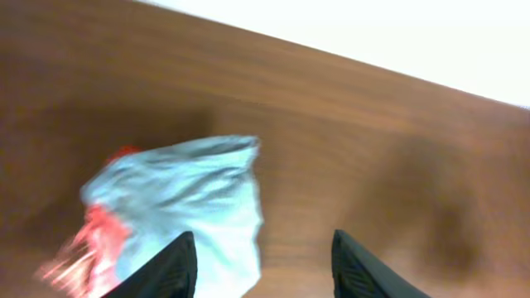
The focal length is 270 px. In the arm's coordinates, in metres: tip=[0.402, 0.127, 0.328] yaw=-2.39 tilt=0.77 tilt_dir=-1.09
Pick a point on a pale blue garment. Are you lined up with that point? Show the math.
Pale blue garment: at (175, 189)
Spot straight below the gripper: (213, 230)
Gap right in the picture ≈ -0.044 m
Gap up in the picture ≈ 0.045 m
Picture right, in the arm's axes = (cos(yaw), sin(yaw)) = (cos(-2.39), sin(-2.39)) = (-0.731, -0.683)
Picture up, in the arm's axes = (-sin(yaw), cos(yaw)) = (0.683, -0.731)
Move = gap right * picture right + gap up * picture up = -0.044 * (-0.731, -0.683) + 0.045 * (0.683, -0.731) = (0.063, -0.003) m
New position = tip + move = (0.402, 0.127) + (0.063, -0.003) = (0.465, 0.124) m
Length of the move = sqrt(0.063^2 + (-0.003)^2) = 0.063 m
Lined up (within 0.02 m)? 0.063 >= 0.02, so no
